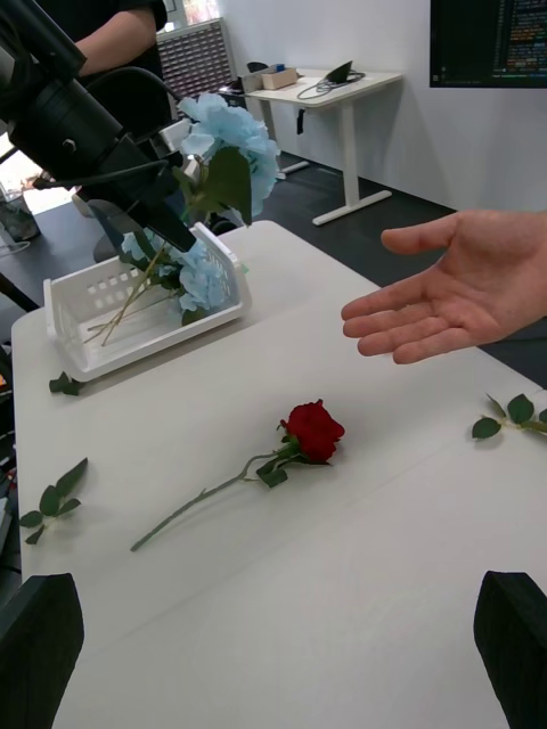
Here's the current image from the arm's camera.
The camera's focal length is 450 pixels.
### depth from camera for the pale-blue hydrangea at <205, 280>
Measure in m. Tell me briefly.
Looking through the camera, the pale-blue hydrangea at <205, 280> is about 0.874 meters away.

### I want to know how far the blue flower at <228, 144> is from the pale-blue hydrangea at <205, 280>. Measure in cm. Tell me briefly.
The distance from the blue flower at <228, 144> to the pale-blue hydrangea at <205, 280> is 41.9 centimeters.

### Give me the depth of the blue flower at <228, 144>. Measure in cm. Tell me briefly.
The distance between the lens and the blue flower at <228, 144> is 46.7 centimeters.

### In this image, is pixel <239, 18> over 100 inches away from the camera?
Yep

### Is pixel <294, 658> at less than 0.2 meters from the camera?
Nope

